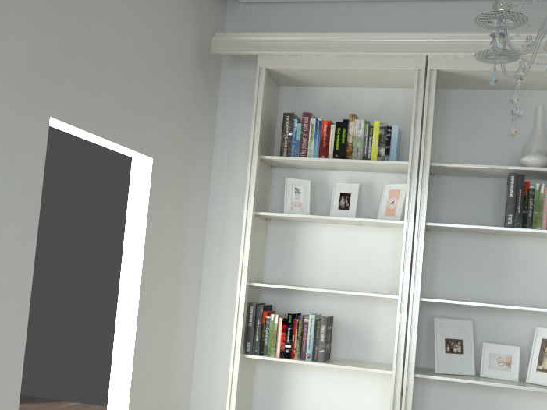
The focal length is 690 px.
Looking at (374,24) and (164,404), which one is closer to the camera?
(164,404)

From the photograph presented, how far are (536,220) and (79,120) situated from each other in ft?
7.54

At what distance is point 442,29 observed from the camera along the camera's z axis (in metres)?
4.14

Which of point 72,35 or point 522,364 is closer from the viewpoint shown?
point 72,35

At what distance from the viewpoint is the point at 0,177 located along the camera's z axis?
2.54 metres

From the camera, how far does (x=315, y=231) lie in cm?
421

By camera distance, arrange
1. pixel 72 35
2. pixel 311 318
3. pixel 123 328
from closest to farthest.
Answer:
pixel 72 35, pixel 123 328, pixel 311 318

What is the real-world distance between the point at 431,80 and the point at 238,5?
147 cm

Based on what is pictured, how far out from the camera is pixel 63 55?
2.87 metres

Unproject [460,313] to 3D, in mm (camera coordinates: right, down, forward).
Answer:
(1077, 626, 3911)

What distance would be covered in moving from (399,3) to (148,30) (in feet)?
5.21

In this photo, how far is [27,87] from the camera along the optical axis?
2.67 m

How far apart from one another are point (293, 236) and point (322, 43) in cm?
116

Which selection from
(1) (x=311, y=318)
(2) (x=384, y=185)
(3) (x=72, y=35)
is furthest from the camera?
(2) (x=384, y=185)

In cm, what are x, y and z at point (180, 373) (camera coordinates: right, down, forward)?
(-56, 101, 414)

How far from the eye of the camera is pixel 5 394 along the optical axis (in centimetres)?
262

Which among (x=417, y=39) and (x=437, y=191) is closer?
(x=417, y=39)

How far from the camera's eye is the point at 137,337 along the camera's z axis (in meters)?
3.60

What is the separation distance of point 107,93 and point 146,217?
719 mm

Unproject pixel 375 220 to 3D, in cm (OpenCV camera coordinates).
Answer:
(56, 8, 379)

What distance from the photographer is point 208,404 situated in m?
4.28

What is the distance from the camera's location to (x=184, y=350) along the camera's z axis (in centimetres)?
418

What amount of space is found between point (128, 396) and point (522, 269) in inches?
89.0
